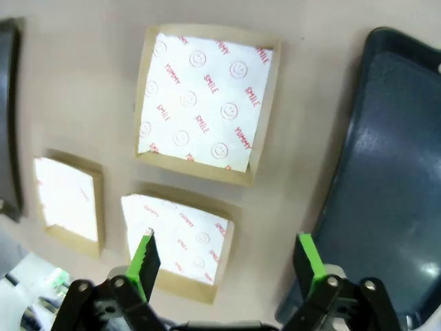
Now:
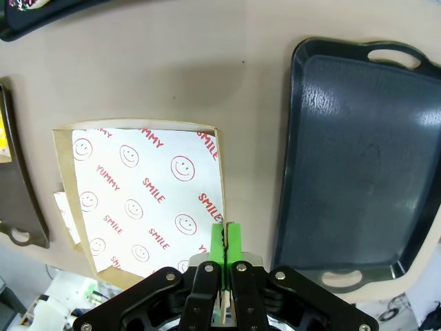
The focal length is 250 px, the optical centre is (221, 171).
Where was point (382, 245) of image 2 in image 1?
[405, 293]
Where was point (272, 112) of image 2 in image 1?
[326, 107]
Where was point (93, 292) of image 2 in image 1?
[63, 283]
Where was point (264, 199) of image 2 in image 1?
[291, 217]
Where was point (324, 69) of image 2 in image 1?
[392, 70]
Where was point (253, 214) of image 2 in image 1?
[273, 234]
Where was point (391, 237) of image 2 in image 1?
[416, 285]
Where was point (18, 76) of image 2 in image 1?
[33, 17]
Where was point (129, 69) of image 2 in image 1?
[160, 21]
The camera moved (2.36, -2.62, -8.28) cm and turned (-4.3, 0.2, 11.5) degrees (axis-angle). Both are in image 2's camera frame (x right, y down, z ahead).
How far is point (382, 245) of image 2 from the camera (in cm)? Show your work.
Same point in image 1: (405, 293)
Lens distortion: too large to triangulate
Depth by eye ~ 37.3 cm
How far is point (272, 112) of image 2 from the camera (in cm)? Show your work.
Same point in image 1: (326, 107)
Lens distortion: too large to triangulate
Depth by eye ~ 31.1 cm
